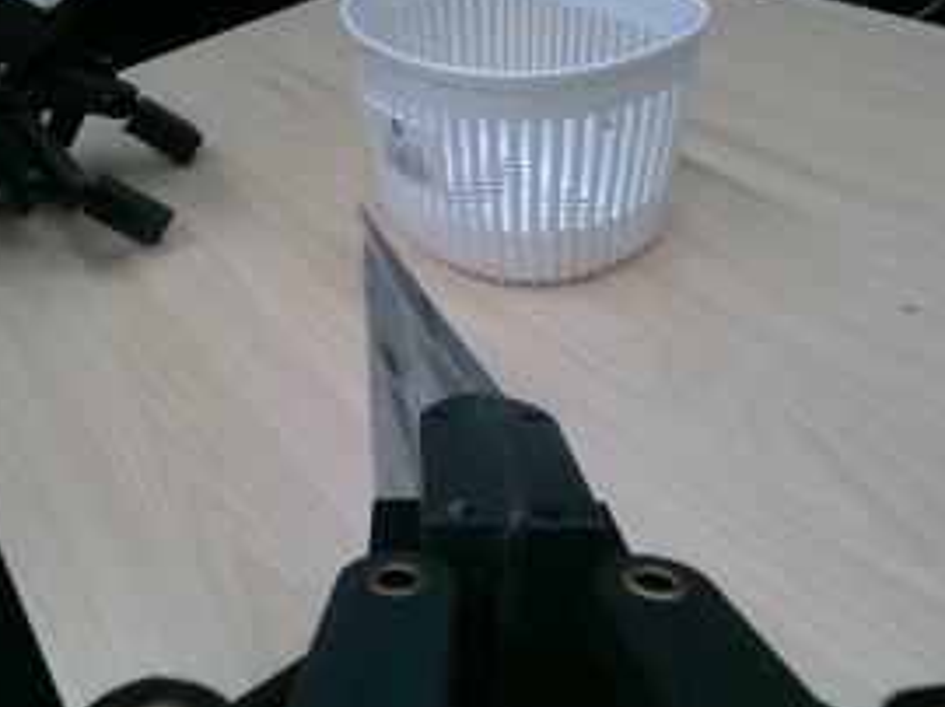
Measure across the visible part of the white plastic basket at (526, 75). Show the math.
True size: about 12.9 cm
Edges: (369, 131), (680, 131)
Size in the image = 680 - 369 = 311 px
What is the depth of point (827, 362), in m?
0.29
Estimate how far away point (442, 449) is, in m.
0.09
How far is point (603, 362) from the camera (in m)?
0.31
